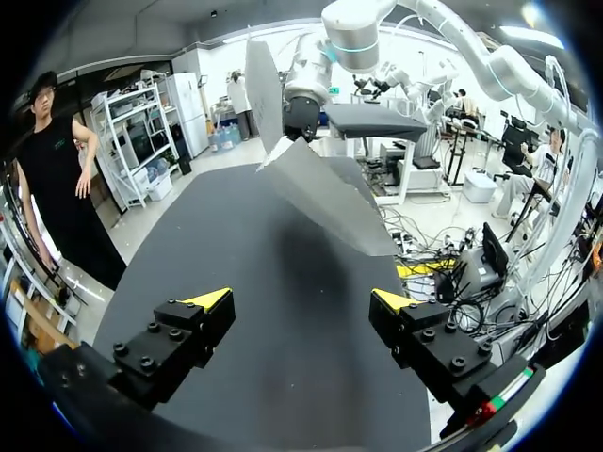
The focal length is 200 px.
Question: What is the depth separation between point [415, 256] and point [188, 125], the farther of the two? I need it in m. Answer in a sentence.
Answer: That's about 1.94m.

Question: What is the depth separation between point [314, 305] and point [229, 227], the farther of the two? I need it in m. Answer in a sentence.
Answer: That's about 0.18m.

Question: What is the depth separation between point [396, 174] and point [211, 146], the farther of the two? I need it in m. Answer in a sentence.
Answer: That's about 1.68m.

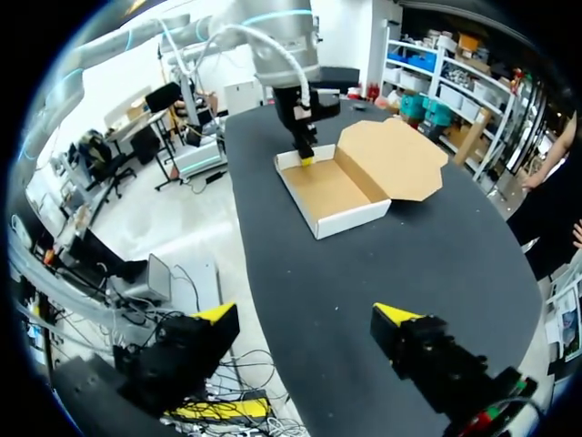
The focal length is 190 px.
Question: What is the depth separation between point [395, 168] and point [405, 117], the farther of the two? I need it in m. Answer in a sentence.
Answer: That's about 1.75m.

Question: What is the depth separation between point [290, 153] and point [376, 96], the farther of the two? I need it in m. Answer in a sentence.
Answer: That's about 2.27m.

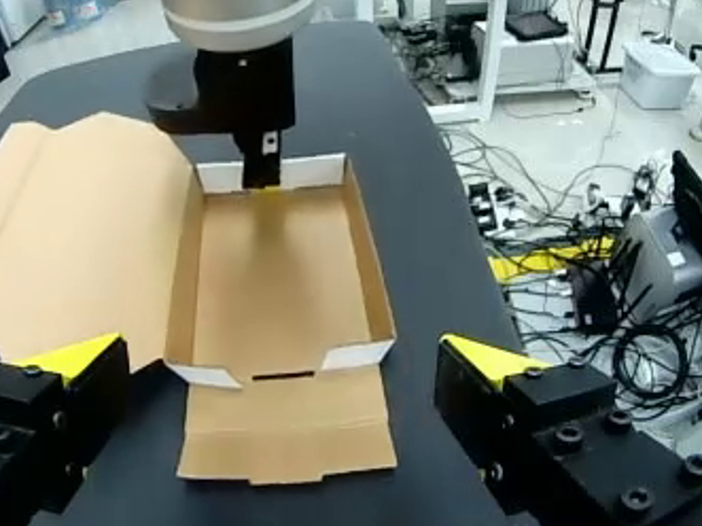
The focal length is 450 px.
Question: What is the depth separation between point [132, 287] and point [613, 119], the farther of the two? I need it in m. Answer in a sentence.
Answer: That's about 1.48m.

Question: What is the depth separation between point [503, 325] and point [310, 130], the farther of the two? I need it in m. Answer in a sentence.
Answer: That's about 0.16m.

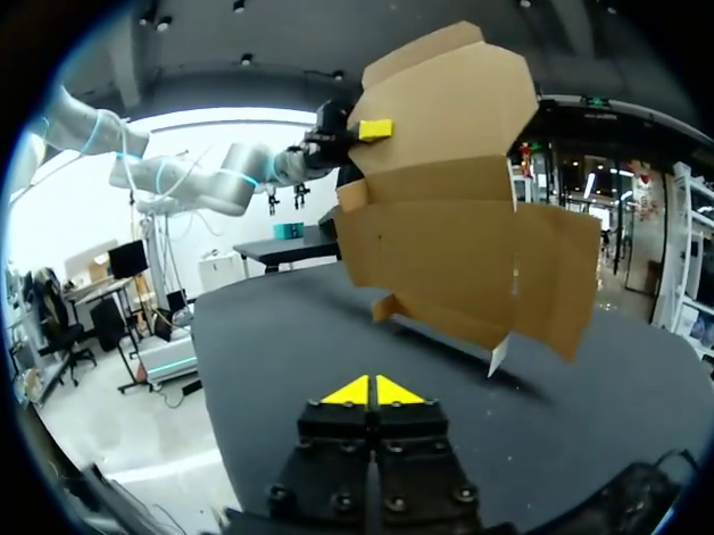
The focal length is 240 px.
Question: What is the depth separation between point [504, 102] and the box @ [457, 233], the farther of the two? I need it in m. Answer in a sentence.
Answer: That's about 0.08m.

